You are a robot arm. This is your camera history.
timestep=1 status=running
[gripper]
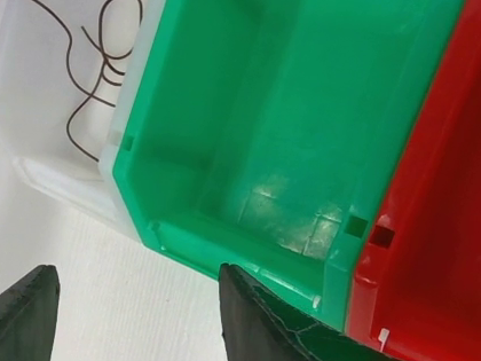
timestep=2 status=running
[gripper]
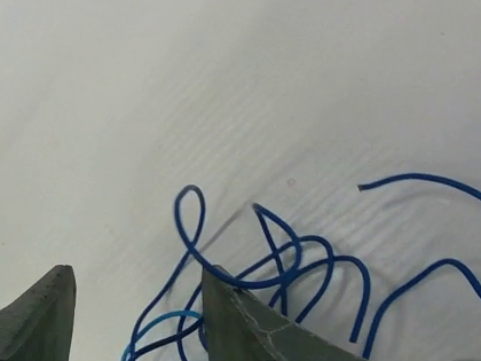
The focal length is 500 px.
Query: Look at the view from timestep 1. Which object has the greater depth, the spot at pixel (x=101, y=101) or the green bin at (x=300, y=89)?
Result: spot at pixel (x=101, y=101)
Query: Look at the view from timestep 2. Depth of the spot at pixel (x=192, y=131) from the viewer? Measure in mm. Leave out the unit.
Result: 198
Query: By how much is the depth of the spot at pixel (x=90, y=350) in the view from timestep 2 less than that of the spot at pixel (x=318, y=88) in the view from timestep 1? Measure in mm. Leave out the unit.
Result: 90
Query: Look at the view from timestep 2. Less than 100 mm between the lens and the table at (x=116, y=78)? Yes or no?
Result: no
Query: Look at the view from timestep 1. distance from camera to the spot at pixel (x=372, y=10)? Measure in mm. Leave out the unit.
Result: 273
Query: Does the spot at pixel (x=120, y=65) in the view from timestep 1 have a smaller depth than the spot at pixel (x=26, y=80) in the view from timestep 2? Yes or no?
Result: no
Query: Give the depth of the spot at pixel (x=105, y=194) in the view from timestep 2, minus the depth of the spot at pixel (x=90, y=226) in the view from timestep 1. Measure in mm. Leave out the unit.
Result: -135
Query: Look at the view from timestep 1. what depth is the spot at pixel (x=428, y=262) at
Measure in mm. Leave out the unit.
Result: 248
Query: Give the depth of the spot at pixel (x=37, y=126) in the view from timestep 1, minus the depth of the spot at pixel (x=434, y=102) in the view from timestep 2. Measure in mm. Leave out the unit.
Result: 162
